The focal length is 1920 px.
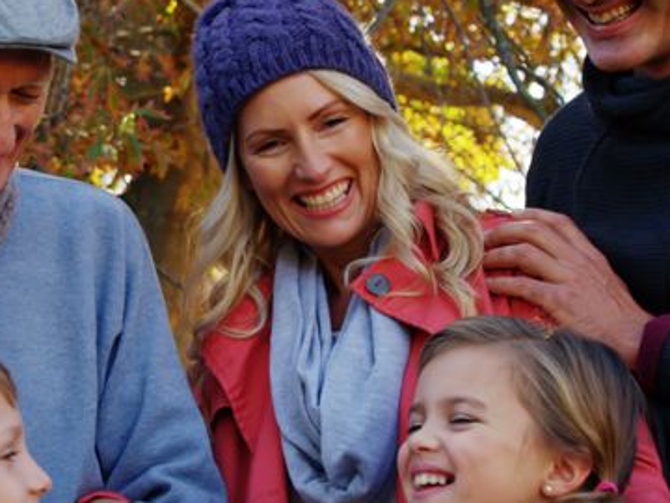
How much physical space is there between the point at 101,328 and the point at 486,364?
584 mm

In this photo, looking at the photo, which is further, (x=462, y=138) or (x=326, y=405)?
(x=462, y=138)

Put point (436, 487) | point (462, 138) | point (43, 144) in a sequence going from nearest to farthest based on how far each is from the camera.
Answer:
point (436, 487), point (43, 144), point (462, 138)

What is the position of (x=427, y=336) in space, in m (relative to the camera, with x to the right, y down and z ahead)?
(0.13, 0.12, 2.81)

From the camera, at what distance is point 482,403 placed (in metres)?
2.64

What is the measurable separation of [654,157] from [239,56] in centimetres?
64

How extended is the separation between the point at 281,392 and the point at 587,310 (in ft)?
1.55

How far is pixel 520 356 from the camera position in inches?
104

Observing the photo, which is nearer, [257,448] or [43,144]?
[257,448]

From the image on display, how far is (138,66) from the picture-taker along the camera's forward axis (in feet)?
20.0

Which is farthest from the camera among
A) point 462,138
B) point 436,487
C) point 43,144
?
point 462,138

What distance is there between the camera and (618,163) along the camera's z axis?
2.81 m

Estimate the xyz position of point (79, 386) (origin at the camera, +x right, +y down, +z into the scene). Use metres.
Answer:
(-0.37, 0.20, 2.77)

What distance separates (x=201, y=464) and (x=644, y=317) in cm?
66

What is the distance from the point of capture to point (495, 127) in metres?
6.85

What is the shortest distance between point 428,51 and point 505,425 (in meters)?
4.02

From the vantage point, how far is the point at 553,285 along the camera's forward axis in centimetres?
273

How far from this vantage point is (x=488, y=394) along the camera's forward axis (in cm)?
265

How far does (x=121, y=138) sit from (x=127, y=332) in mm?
2653

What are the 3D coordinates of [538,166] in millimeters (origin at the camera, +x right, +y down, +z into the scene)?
(317, -132, 3044)

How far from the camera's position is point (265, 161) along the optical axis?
2.94 metres

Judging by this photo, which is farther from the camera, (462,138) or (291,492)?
(462,138)

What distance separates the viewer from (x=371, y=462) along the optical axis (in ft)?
8.84
